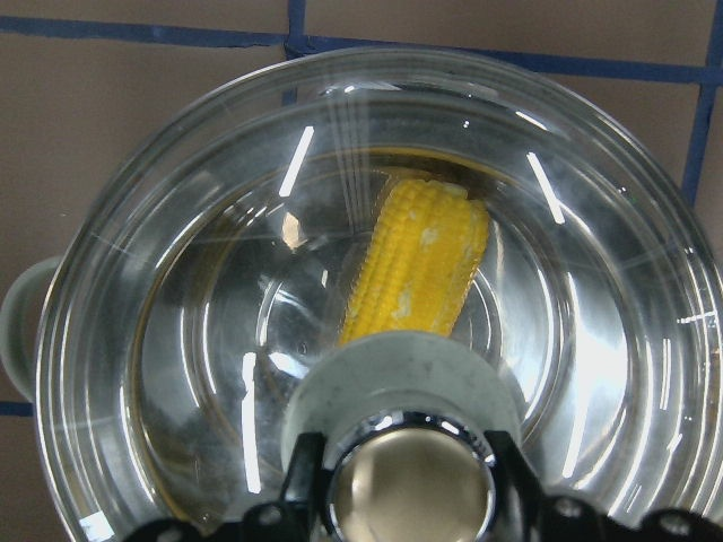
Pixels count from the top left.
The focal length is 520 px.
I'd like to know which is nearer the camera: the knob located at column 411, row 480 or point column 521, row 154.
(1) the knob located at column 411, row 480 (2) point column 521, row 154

1

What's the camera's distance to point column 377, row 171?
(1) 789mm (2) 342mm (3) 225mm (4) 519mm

3

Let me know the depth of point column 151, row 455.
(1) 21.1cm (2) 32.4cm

1

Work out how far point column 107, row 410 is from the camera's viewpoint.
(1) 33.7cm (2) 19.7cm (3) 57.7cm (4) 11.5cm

2

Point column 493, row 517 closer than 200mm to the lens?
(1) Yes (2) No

1

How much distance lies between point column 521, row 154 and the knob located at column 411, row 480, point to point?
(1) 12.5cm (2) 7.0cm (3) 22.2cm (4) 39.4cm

1

